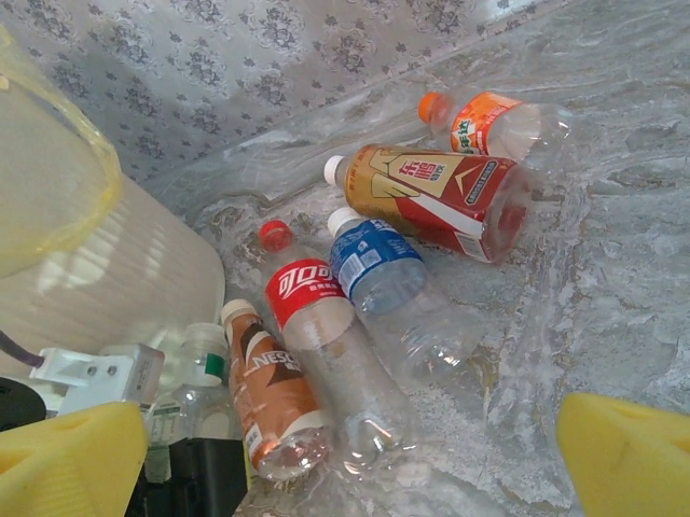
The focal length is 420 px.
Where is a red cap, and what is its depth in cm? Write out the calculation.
Position in the image: (274, 234)
Edge pixels: (268, 221), (282, 248)
Size in the image = √((282 − 268)² + (248 − 221)²) = 30 px
Real size ≈ 2.9 cm
Distance from the camera = focal length × real size / size in the image = 420 × 2.9 / 30 = 40.6 cm
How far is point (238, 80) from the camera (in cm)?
53.7
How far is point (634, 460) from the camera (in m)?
0.070
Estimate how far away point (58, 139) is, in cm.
30.8
